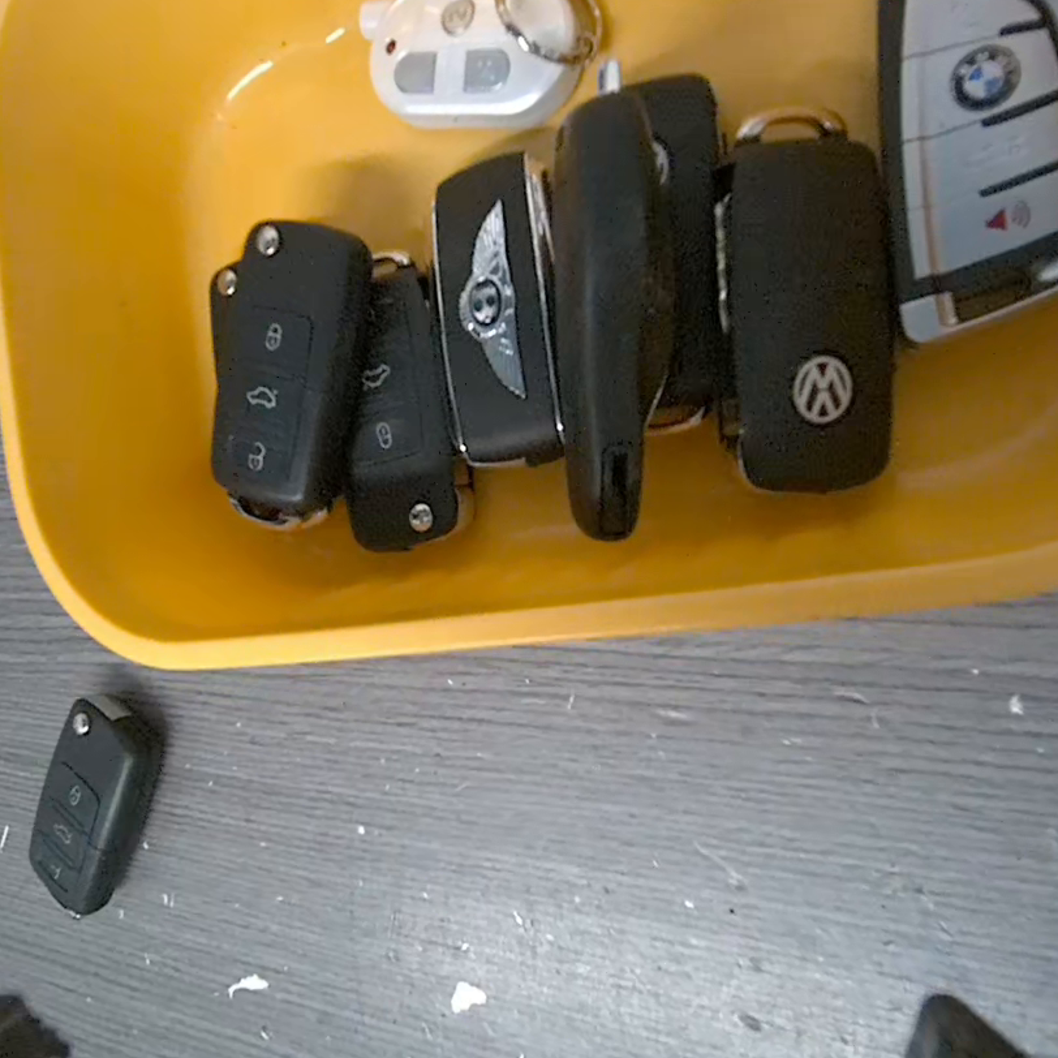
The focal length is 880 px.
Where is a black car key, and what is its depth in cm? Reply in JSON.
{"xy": [95, 799], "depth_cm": 27.6}
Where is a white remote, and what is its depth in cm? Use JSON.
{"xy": [998, 115], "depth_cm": 15.7}
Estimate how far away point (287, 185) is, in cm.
24.5
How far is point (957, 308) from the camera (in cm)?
16.8
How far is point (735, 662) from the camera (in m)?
0.203
